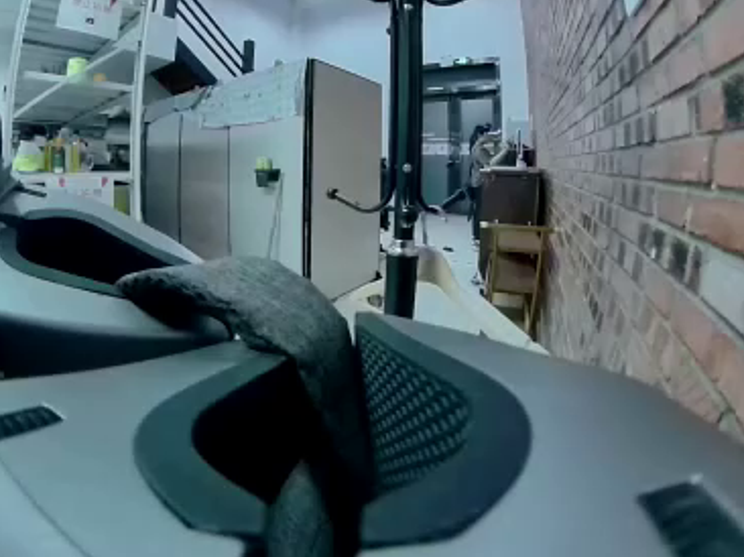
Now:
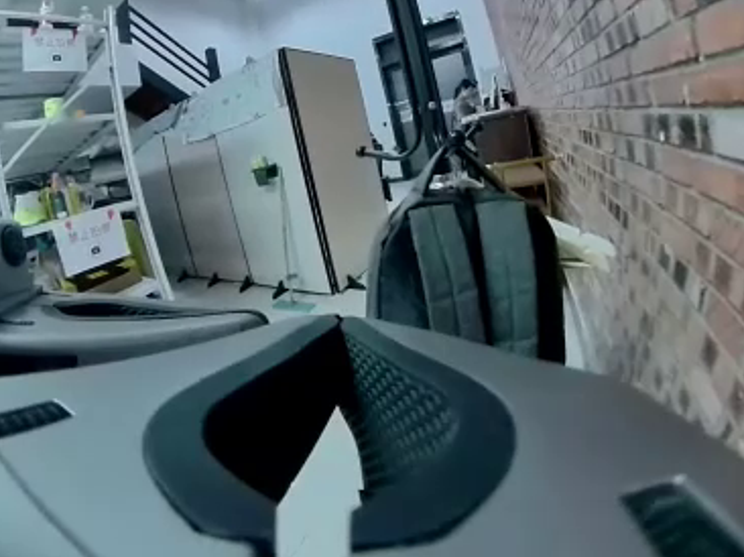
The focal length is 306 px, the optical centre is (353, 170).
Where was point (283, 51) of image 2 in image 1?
[312, 62]
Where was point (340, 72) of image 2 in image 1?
[363, 94]
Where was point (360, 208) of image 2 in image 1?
[351, 232]
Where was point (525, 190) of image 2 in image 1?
[519, 256]
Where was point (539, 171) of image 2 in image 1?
[537, 241]
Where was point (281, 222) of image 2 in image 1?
[271, 227]
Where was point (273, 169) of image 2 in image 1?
[275, 174]
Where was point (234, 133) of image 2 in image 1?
[248, 129]
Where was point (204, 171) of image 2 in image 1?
[211, 158]
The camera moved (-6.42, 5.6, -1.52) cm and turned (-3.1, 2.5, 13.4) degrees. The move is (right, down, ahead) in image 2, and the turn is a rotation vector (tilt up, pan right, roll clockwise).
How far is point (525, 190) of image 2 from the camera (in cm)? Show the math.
Same point in image 1: (519, 256)
Lens distortion: too large to triangulate
Depth: about 157.3 cm
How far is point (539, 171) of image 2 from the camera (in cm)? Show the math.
Same point in image 1: (537, 241)
Lens distortion: too large to triangulate
Depth: about 150.7 cm
